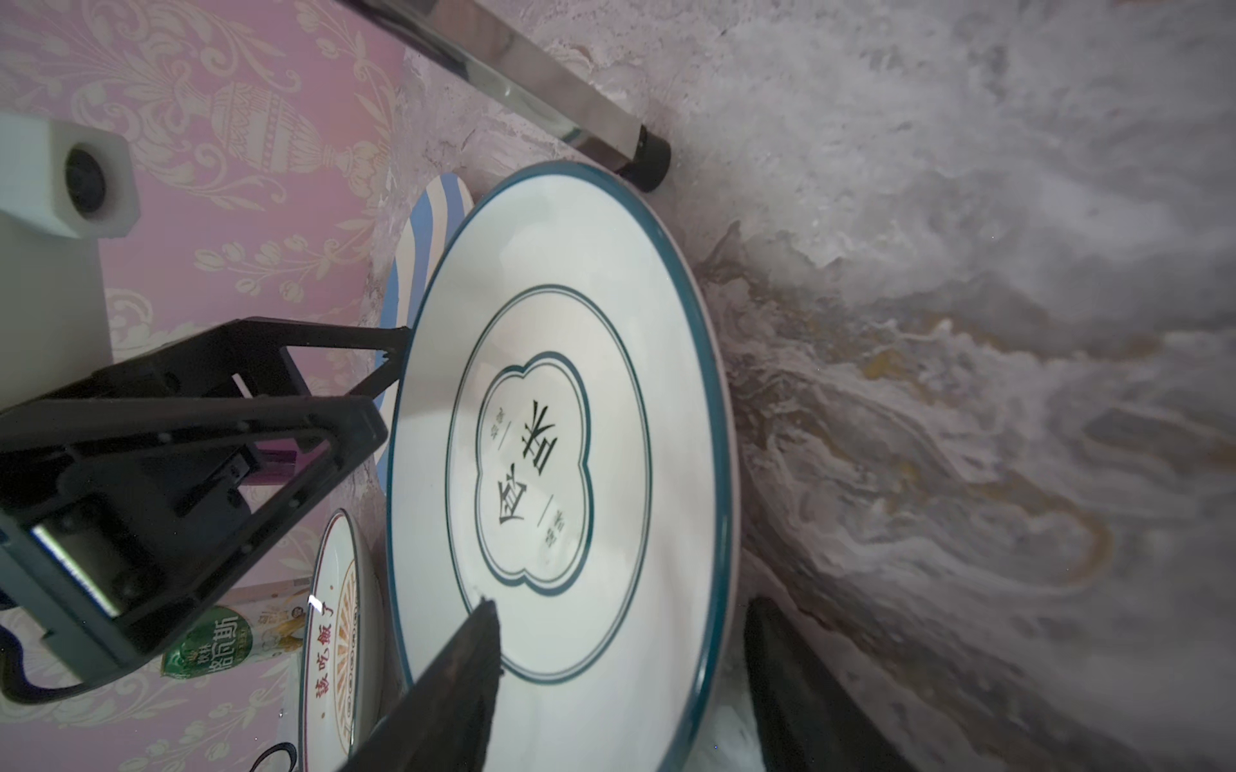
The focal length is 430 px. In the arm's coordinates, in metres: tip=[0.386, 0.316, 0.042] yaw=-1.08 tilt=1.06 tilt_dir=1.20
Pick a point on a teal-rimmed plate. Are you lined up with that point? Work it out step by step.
Teal-rimmed plate: at (568, 301)
Going straight down, the gripper lands at: (662, 612)
Offset right in the image ≈ -0.038 m
Offset up in the image ≈ 0.086 m
Image right, in the arm's axes = (cos(yaw), sin(yaw)) = (cos(-1.08), sin(-1.08)) = (0.471, -0.882)
Image up, in the arm's axes = (-sin(yaw), cos(yaw)) = (0.882, 0.471)
Move = offset right × image right + offset up × image up = -0.038 × (0.471, -0.882) + 0.086 × (0.882, 0.471) = (0.058, 0.074) m
New position = tip + move = (0.386, 0.316) + (0.058, 0.074) = (0.444, 0.390) m
Length of the move = √(0.058² + 0.074²) = 0.094 m
Lined up (within 0.02 m)? 0.094 ≥ 0.02, so no
